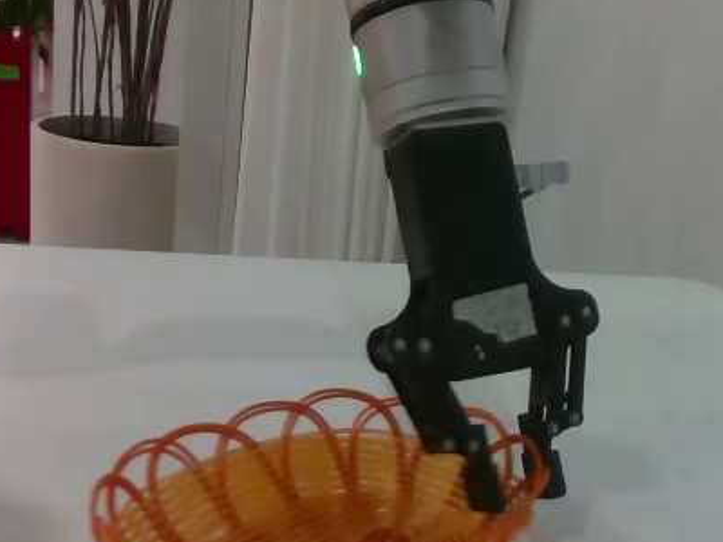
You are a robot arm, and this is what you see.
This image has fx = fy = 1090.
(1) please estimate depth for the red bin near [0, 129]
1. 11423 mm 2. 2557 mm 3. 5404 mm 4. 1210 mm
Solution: 2
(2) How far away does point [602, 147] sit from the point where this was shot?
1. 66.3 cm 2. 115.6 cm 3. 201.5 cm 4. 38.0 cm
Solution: 2
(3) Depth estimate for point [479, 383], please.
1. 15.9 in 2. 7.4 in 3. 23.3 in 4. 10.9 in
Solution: 3
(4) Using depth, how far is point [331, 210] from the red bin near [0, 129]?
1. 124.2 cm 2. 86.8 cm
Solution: 1
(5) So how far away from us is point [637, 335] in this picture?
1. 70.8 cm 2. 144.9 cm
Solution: 1
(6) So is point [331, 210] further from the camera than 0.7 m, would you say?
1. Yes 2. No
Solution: 1
